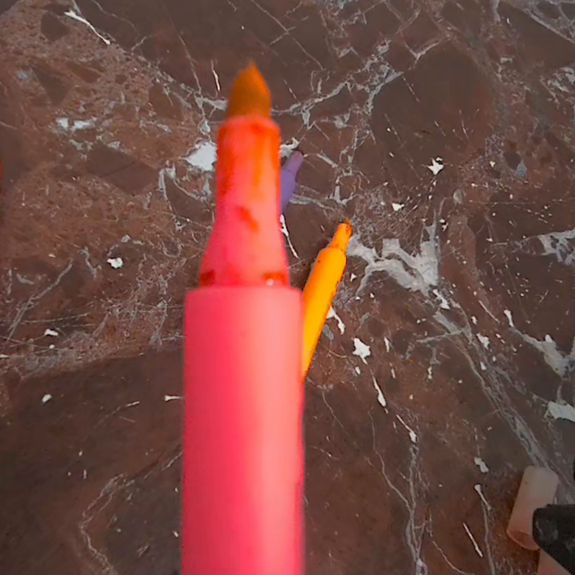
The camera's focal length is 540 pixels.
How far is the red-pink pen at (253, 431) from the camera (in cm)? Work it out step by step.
Real span ≈ 1.5 cm
Edges: (183, 431), (302, 432)
Span in pixels = √((302 - 183)² + (432 - 431)²) = 119 px
Depth = focal length · real span / span in pixels = 540 · 1.5 / 119 = 6.8 cm
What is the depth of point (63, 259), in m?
0.236
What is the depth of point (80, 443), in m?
0.211
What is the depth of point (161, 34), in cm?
30.5
